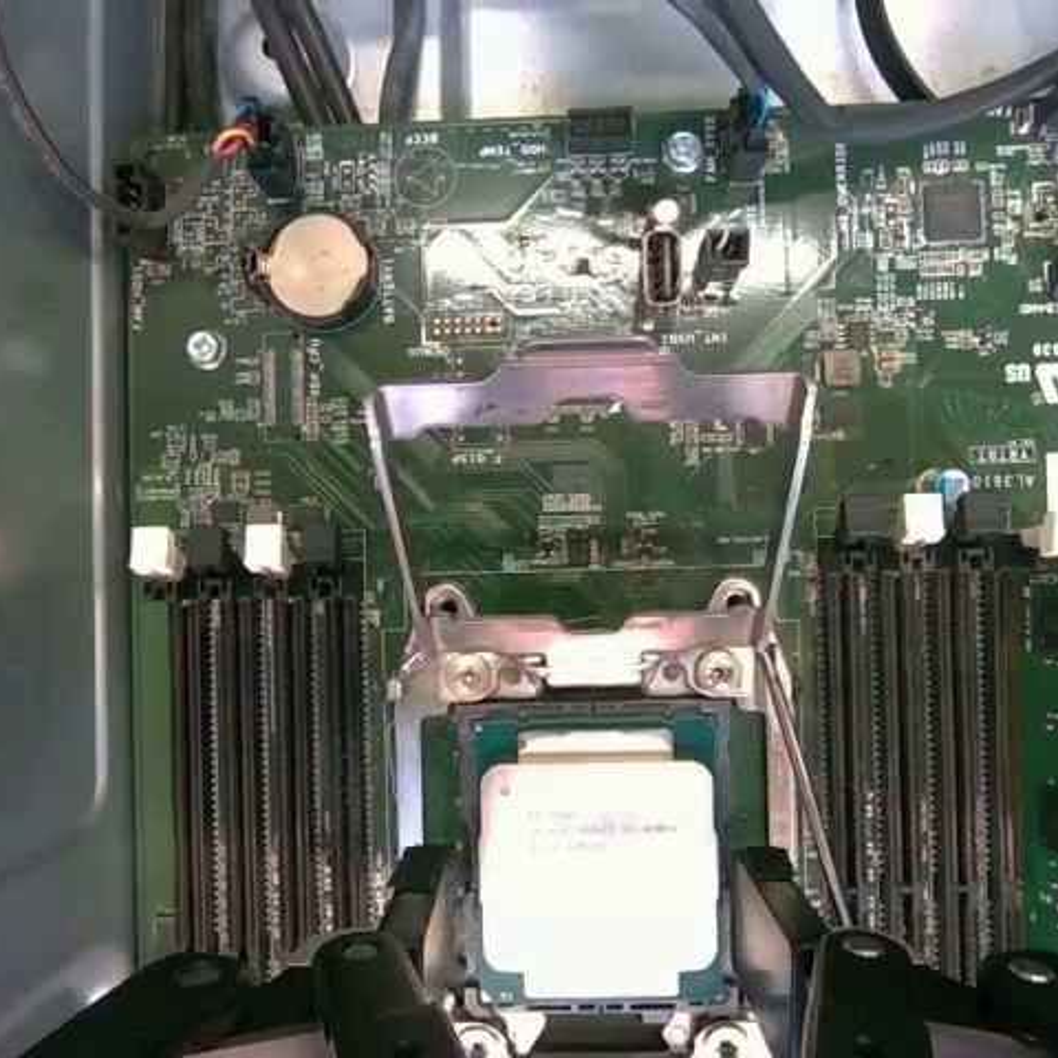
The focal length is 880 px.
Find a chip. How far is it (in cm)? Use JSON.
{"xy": [953, 208], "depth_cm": 16.8}
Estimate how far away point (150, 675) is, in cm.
16.9
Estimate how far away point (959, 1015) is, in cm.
10.4
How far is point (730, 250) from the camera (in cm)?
16.2
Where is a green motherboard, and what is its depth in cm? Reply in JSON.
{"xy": [1017, 307], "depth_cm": 16.7}
